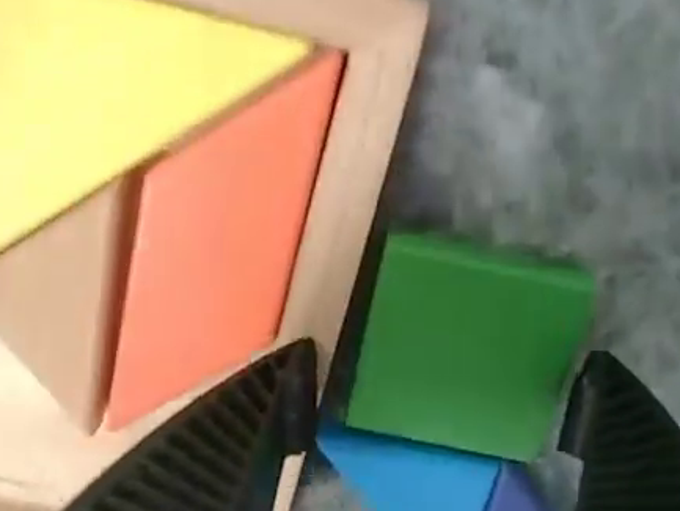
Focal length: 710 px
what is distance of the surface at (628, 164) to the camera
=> about 11.6 centimeters
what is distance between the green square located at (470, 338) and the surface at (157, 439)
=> about 5.2 centimeters
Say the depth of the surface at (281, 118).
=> about 10.5 centimeters
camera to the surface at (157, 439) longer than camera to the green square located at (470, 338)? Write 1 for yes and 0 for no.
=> 0
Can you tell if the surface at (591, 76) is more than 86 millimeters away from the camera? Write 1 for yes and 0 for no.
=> 1
